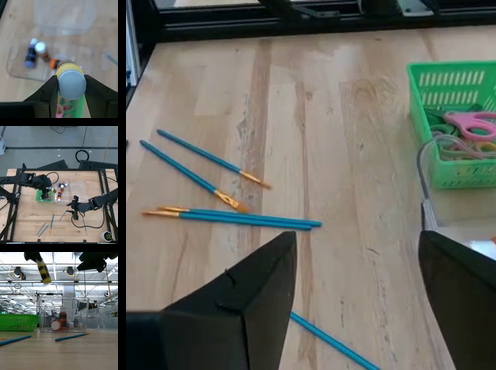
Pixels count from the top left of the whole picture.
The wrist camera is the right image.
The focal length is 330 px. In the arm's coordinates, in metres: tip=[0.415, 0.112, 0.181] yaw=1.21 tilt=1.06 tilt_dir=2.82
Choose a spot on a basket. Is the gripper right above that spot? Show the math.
Basket: pixel (458, 75)
Spot straight below the gripper: (356, 366)
Gap right in the image ≈ 0.136 m
Gap up in the image ≈ 0.294 m
Image right, in the arm's axes = (cos(yaw), sin(yaw)) = (cos(1.21), sin(1.21)) = (0.353, 0.936)
Image up, in the arm's axes = (-sin(yaw), cos(yaw)) = (-0.936, 0.353)
Move = gap right · image right + gap up · image up = 0.136 · (0.353, 0.936) + 0.294 · (-0.936, 0.353) = (-0.227, 0.231) m
Goal = tip + move = (0.415, 0.112) + (-0.227, 0.231) = (0.188, 0.343) m
Length of the move = √((-0.227)² + 0.231²) = 0.324 m
Lined up (within 0.02 m)? 0.324 ≥ 0.02, so no
